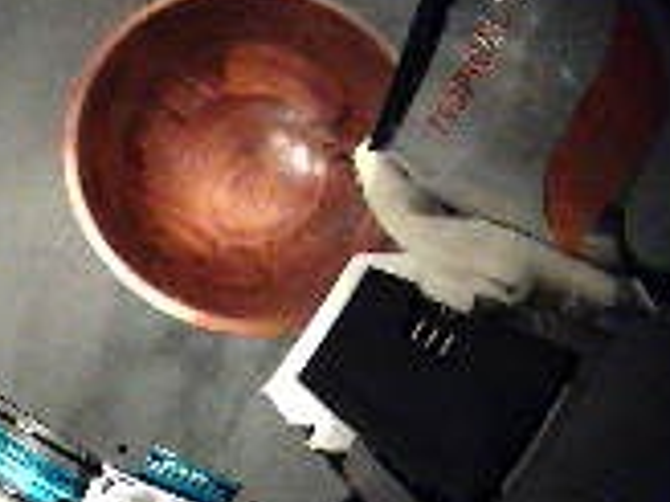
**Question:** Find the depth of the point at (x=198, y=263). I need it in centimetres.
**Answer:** It's about 16.4 centimetres away.

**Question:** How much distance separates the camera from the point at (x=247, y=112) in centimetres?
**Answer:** I'd estimate 19.9 centimetres.

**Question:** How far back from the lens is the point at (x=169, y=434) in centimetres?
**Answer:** I'd say 20.2 centimetres.

